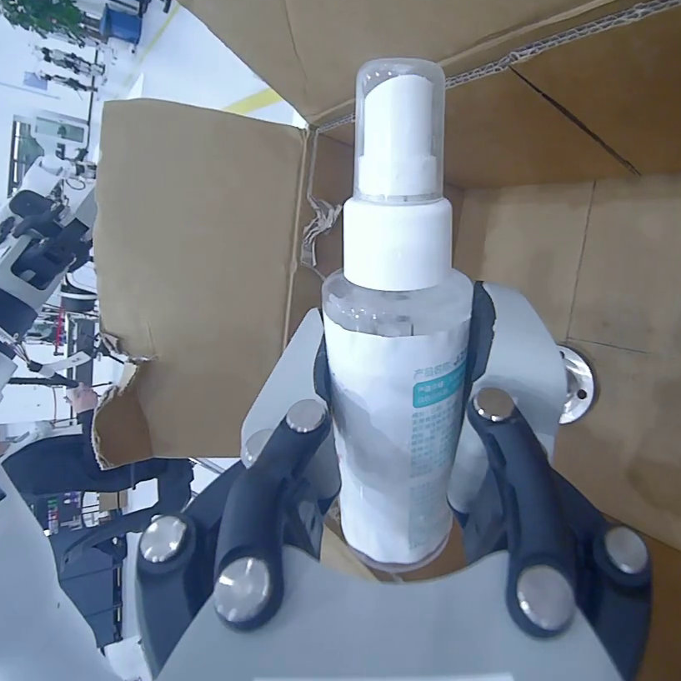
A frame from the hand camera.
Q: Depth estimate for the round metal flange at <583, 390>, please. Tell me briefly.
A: It's roughly 10.3 in from the lens.
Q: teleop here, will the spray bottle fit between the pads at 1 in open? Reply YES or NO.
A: NO
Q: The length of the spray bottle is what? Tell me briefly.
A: It's about 5.5 in long.
